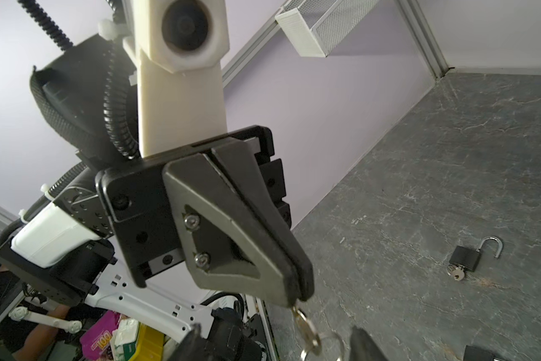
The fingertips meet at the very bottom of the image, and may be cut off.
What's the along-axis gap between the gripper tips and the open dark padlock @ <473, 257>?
25.5 cm
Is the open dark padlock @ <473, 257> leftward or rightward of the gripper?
right
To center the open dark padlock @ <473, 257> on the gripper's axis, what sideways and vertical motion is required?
28.7 cm right and 18.5 cm down
